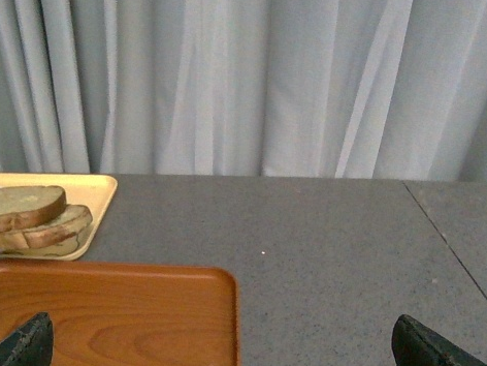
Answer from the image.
- how far away is the wooden tray located at column 138, row 354 from the camera in this shot
(Unit: cm) Roughly is fine.
- 39 centimetres.
- Is the wooden tray located at column 138, row 354 leftward or rightward of the gripper?
- Left.
